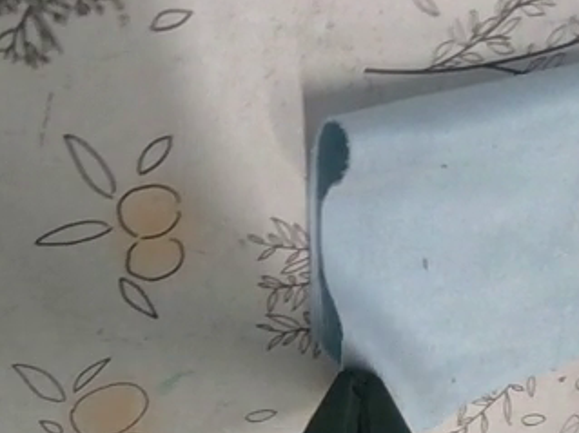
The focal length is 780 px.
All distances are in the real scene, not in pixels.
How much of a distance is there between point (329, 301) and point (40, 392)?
0.05 m

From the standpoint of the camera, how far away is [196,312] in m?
0.13

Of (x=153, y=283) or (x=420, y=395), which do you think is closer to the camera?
(x=153, y=283)

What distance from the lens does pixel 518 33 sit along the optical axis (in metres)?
0.13

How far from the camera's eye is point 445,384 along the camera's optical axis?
0.16 metres

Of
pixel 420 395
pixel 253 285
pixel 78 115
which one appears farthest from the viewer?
pixel 420 395

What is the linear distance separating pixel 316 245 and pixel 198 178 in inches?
0.97

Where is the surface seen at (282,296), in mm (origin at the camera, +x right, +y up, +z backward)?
(-1, -14, -137)

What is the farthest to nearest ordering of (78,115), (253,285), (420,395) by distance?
(420,395), (253,285), (78,115)

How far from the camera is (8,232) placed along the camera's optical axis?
11.6 centimetres

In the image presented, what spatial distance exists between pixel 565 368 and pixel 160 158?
0.358ft

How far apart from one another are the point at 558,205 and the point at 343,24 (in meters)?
0.06

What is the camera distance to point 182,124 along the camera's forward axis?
11.9 cm

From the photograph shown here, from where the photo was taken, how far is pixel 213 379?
0.456 ft

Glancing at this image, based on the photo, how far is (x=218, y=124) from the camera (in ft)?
0.40

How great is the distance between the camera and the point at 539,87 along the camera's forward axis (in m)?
0.13

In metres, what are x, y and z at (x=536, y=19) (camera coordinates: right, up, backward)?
(0.043, 0.034, -0.134)

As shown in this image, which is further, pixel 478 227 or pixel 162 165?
pixel 478 227

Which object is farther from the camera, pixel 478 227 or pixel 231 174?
pixel 478 227

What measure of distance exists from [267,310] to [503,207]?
0.158 ft

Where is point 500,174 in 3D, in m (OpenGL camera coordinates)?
(0.038, 0.007, -0.139)

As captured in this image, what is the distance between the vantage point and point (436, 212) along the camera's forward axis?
139 mm

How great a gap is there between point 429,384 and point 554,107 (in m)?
0.06
